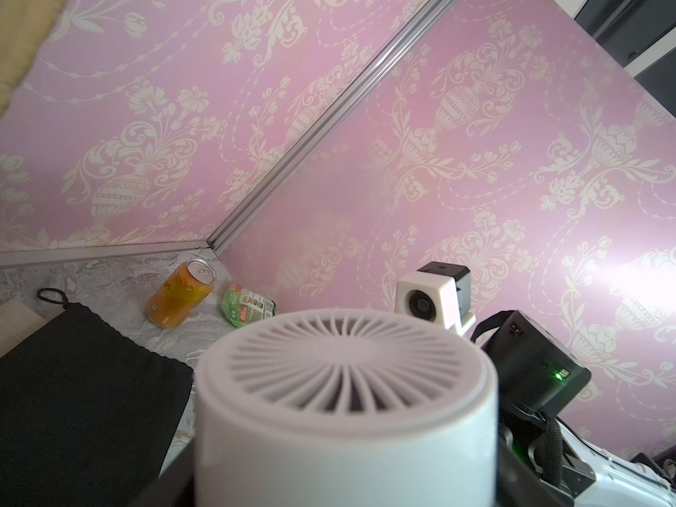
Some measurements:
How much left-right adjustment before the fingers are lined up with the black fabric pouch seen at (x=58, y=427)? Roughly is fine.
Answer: About 30 centimeters to the left.
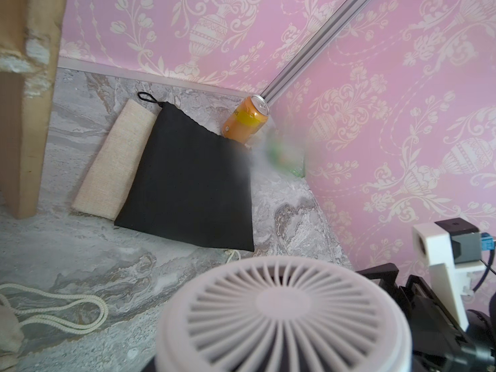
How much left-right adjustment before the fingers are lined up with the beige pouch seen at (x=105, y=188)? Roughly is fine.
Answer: About 24 centimeters to the left.
